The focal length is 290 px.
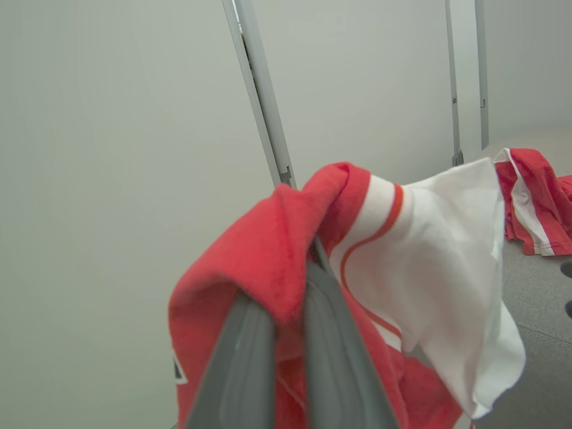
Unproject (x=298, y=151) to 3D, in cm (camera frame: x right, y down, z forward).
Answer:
(3.6, -17.7, 80.3)

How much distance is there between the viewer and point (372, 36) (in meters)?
0.929

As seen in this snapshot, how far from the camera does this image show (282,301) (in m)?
0.068

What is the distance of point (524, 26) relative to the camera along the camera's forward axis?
1.010 meters

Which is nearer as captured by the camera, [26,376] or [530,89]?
[26,376]

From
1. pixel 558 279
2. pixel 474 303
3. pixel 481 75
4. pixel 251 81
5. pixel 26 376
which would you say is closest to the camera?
pixel 474 303

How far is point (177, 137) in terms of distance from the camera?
593mm

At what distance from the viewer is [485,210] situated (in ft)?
0.347

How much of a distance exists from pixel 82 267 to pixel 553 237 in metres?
0.757

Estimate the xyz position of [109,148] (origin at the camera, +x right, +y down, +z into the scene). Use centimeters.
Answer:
(-31.3, -11.9, 52.0)

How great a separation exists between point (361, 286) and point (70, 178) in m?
0.546

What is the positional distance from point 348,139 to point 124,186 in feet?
2.176

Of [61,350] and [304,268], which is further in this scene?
[61,350]

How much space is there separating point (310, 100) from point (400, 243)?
0.772 metres

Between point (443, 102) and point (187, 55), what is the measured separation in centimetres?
121.0

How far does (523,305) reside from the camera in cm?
36.9

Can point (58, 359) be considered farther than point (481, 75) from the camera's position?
No

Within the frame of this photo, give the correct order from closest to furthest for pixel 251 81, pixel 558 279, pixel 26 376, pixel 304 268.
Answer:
pixel 304 268 < pixel 558 279 < pixel 26 376 < pixel 251 81

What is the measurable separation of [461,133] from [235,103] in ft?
4.203

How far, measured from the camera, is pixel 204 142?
630 mm

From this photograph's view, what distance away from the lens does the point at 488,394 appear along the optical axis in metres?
0.114

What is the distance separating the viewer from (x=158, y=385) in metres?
0.634

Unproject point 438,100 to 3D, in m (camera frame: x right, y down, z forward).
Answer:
(0.700, -0.522, 1.281)
